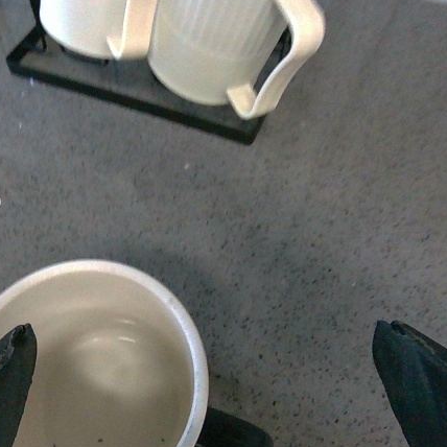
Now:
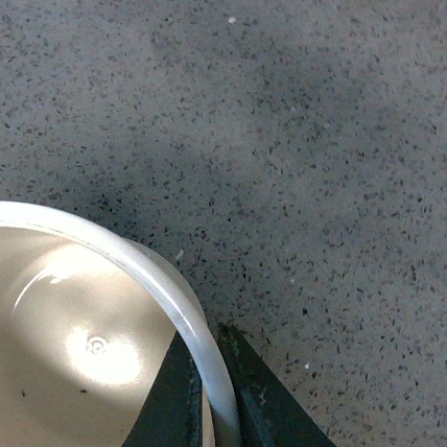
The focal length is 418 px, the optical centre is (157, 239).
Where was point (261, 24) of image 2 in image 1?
[206, 167]
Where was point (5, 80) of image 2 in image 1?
[34, 217]
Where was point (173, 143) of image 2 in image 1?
[154, 248]
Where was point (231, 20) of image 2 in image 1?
[186, 166]
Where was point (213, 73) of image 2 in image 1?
[177, 200]
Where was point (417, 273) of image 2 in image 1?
[337, 320]
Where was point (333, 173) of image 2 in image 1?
[268, 258]
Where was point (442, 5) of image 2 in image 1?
[322, 147]
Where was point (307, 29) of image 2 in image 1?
[237, 168]
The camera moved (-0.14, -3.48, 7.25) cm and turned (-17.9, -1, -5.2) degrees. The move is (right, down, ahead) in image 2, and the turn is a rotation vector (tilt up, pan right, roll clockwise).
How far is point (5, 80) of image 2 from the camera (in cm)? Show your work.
Same point in image 1: (34, 217)
Lens distortion: small
Without the rotation = (34, 217) rotated by (17.9, 1, 5.2) degrees = (42, 68)
Parallax in x = 42 - 5 = 37 px
Pixels from centre = 42 - 157 = -115 px
Depth = (focal length * move right - pixels from centre * move ahead) / parallax = (418 * (-0.14) - (-115) * 7.25) / 37 = (-58.52 - (-833.75)) / 37 = 775.23 / 37 = 21.0 cm
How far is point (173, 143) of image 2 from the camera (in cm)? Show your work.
Same point in image 1: (154, 248)
Lens distortion: small
Without the rotation = (154, 248) rotated by (17.9, 1, 5.2) degrees = (167, 114)
Parallax in y = 114 - 143 = -29 px
Pixels from centre = 114 - 239 = -125 px
Depth = (focal length * move down - pixels from centre * move ahead) / parallax = (418 * (-3.48) - (-125) * 7.25) / (-29) = (-1454.64 - (-906.25)) / (-29) = -548.39 / (-29) = 18.9 cm
